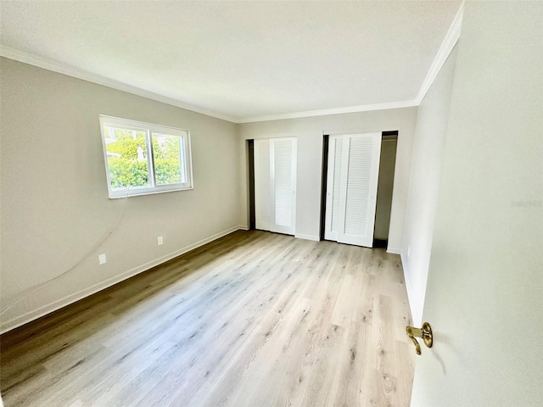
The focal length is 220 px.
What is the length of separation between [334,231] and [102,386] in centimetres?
363

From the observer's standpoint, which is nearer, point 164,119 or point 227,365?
point 227,365

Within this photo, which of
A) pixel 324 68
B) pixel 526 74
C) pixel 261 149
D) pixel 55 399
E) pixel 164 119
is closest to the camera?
pixel 526 74

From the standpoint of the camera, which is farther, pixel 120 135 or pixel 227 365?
pixel 120 135

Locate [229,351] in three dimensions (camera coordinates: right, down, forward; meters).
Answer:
(-0.33, 1.17, 1.76)

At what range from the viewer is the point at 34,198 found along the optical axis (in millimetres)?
2055

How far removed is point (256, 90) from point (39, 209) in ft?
8.36

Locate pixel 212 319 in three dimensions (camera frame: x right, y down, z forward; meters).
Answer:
(-0.56, 1.10, 2.14)

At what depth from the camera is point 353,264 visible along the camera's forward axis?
10.9ft

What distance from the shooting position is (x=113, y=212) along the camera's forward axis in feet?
8.74

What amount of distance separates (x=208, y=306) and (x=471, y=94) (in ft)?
8.21

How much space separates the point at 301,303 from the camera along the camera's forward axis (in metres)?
2.37

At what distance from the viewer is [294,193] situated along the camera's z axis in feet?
14.4

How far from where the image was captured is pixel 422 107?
109 inches

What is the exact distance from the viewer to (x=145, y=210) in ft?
9.95

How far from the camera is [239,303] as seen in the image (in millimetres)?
2381

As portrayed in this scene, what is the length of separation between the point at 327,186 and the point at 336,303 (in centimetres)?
226

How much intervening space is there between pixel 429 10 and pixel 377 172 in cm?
252

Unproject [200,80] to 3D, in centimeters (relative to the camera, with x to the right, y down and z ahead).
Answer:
(-79, -136, 248)

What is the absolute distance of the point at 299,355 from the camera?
1.72 m

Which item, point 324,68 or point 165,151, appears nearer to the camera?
point 324,68

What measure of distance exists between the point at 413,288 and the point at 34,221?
3701 millimetres

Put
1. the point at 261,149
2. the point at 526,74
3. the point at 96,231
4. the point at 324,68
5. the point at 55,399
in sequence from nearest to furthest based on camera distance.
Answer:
1. the point at 526,74
2. the point at 55,399
3. the point at 324,68
4. the point at 96,231
5. the point at 261,149
